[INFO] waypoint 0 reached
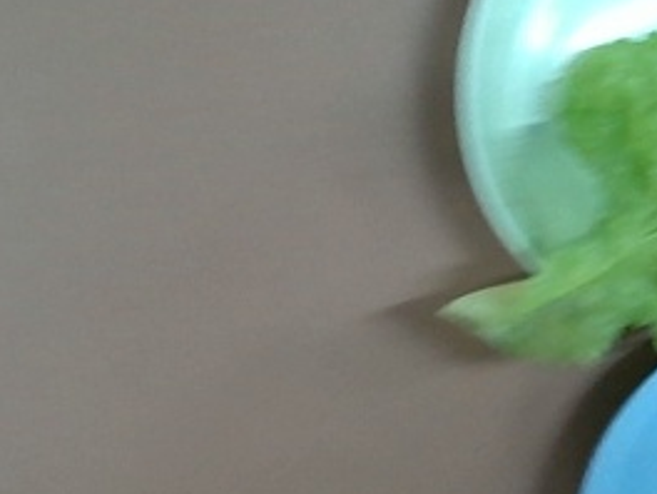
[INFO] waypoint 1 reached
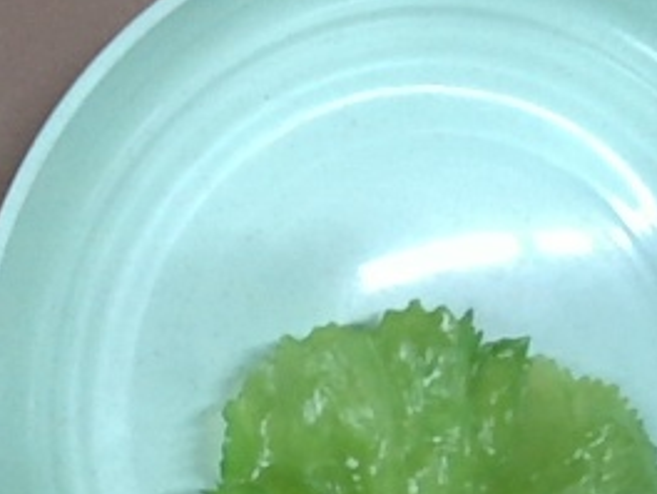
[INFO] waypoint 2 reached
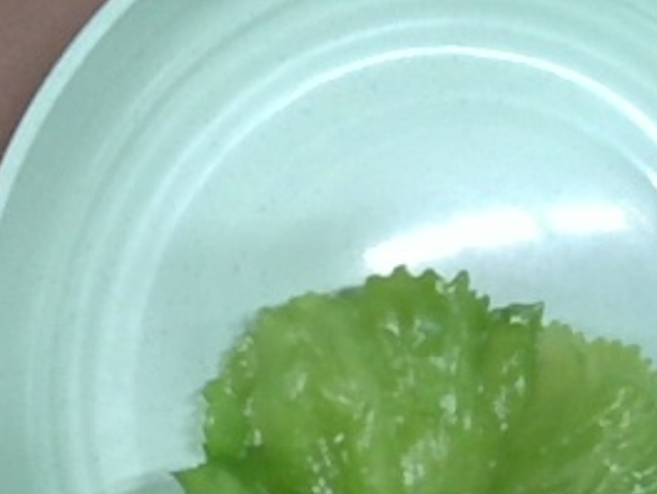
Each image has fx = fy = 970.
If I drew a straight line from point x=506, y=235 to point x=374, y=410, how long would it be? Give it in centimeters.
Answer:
They're about 5.5 centimeters apart.
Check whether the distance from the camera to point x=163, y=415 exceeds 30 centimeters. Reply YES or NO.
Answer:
NO
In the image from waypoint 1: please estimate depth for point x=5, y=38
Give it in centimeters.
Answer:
It's about 20.2 centimeters away.
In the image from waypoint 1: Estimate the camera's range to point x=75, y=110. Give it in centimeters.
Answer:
Looks like 17.3 centimeters.
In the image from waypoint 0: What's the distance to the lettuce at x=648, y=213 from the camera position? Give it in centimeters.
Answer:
The depth is 41.7 centimeters.
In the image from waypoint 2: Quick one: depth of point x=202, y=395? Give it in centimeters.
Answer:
Estimated at 18.2 centimeters.
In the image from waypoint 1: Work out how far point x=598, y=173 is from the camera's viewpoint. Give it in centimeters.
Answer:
Around 21.9 centimeters.
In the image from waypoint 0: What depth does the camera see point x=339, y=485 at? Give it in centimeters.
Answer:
Depth: 43.1 centimeters.
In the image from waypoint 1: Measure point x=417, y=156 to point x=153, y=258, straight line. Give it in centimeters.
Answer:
Roughly 6.0 centimeters in a straight line.
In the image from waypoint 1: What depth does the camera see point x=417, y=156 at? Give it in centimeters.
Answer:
Its depth is about 21.2 centimeters.
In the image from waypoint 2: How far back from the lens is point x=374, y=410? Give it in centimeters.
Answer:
That's 16.5 centimeters.
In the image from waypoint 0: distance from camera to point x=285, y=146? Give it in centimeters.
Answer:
I'd say 41.4 centimeters.
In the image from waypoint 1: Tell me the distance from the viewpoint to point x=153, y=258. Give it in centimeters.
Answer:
Point x=153, y=258 sits about 19.5 centimeters away.
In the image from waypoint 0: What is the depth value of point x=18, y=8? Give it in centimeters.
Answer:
I'd say 39.1 centimeters.
